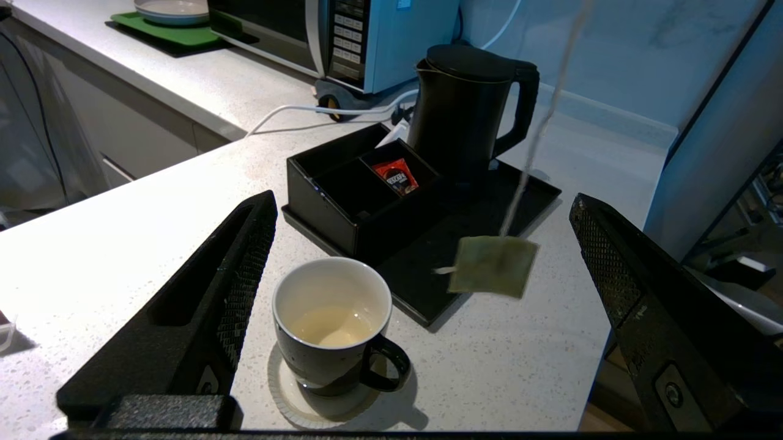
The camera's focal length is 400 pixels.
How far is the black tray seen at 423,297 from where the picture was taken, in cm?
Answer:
43.8cm.
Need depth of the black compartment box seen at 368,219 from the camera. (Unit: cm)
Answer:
43.5cm.
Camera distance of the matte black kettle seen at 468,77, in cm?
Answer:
46.7cm.
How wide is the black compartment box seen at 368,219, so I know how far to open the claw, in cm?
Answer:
16.7cm.
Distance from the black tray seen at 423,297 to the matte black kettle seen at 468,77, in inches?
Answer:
10.4in.
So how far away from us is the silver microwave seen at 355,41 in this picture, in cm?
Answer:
71.7cm.
